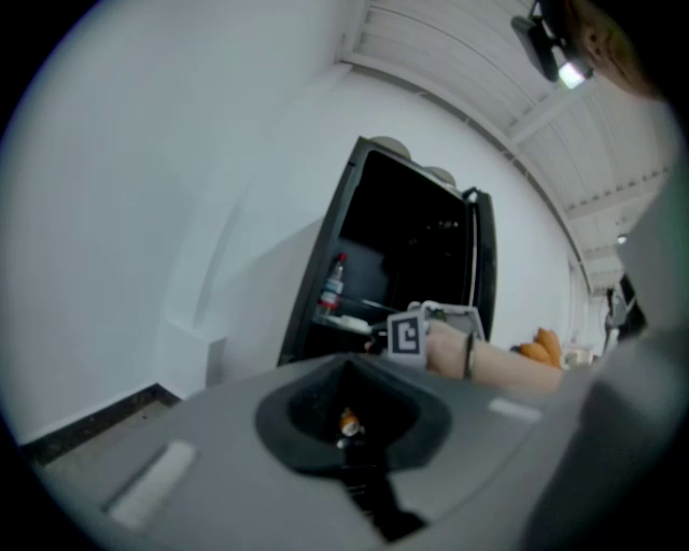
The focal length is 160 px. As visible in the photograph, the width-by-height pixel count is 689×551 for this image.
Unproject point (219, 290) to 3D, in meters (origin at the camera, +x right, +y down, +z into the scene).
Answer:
(-0.494, 0.058, 0.540)

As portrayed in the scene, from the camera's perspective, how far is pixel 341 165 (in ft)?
2.29

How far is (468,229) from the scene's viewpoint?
364mm

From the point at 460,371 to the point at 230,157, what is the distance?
40.12 inches

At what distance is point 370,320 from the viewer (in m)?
0.58

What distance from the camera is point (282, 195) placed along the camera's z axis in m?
0.62

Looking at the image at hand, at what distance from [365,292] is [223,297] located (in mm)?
553

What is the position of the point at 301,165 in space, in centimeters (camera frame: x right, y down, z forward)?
(-20.1, -51.1, 65.2)

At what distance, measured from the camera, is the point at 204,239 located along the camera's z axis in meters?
0.49

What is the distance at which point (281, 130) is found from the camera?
0.65 meters

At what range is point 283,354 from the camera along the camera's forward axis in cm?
22.8

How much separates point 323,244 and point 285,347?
175 millimetres

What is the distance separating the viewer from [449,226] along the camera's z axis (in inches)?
15.77

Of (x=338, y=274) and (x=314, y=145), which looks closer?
(x=338, y=274)

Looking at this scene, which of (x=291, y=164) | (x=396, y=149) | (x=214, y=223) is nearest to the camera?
(x=396, y=149)

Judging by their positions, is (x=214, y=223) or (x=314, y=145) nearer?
(x=214, y=223)

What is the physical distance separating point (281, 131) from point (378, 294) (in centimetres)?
94.0
